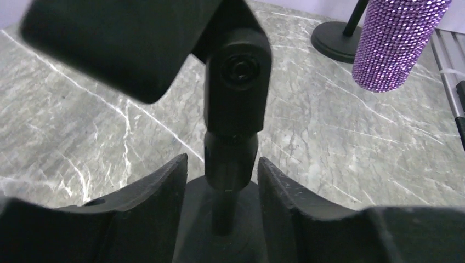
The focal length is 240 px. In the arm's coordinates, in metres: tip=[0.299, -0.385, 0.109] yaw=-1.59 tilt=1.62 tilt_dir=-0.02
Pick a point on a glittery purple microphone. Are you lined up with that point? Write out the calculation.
Glittery purple microphone: pixel (401, 23)
Going straight down, the gripper lands at: (221, 218)
Error right in the image ≈ 0.094 m
Error up in the image ≈ 0.042 m
Image right, in the arm's axes = (cos(yaw), sin(yaw)) = (cos(-1.59), sin(-1.59)) = (-0.019, -1.000)
Image up, in the arm's axes = (-sin(yaw), cos(yaw)) = (1.000, -0.019)
Move = error right × image right + error up × image up = 0.094 × (-0.019, -1.000) + 0.042 × (1.000, -0.019) = (0.040, -0.095) m
Goal = tip + move = (0.299, -0.385) + (0.040, -0.095) = (0.339, -0.480) m
Distance to move = √(0.040² + (-0.095)²) = 0.103 m
Lined up (within 0.02 m)? 0.103 ≥ 0.02, so no
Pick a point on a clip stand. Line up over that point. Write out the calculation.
Clip stand: pixel (334, 38)
Going straight down, the gripper lands at: (221, 218)
Error right in the image ≈ 0.186 m
Error up in the image ≈ 0.310 m
Image right, in the arm's axes = (cos(yaw), sin(yaw)) = (cos(-1.59), sin(-1.59)) = (-0.019, -1.000)
Image up, in the arm's axes = (-sin(yaw), cos(yaw)) = (1.000, -0.019)
Move = error right × image right + error up × image up = 0.186 × (-0.019, -1.000) + 0.310 × (1.000, -0.019) = (0.306, -0.192) m
Goal = tip + move = (0.299, -0.385) + (0.306, -0.192) = (0.605, -0.577) m
Distance to move = √(0.306² + (-0.192)²) = 0.361 m
Already lined up (within 0.02 m)? 0.361 ≥ 0.02, so no
